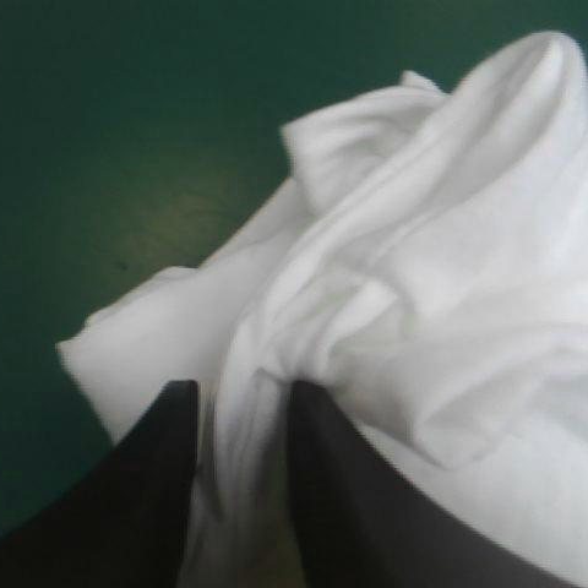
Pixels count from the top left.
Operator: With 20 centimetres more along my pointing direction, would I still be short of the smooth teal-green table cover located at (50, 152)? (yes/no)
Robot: No.
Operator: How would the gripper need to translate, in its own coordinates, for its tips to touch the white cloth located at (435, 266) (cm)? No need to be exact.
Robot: Right by 4 centimetres / up by 3 centimetres / forward by 0 centimetres.
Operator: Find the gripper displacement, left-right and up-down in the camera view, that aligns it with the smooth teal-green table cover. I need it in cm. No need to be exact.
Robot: Left by 6 centimetres / up by 4 centimetres.
